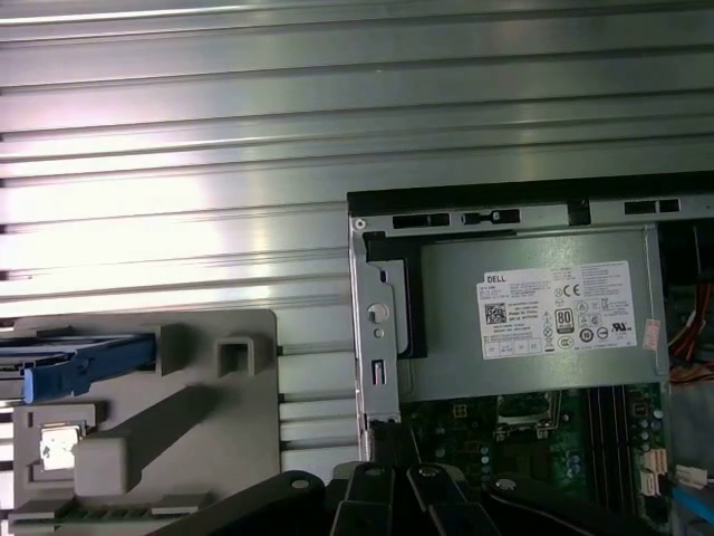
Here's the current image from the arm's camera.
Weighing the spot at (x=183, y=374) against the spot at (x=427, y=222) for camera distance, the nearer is the spot at (x=427, y=222).
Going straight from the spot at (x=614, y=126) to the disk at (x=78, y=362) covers 444 mm.
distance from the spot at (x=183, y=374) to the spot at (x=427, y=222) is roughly 260 mm
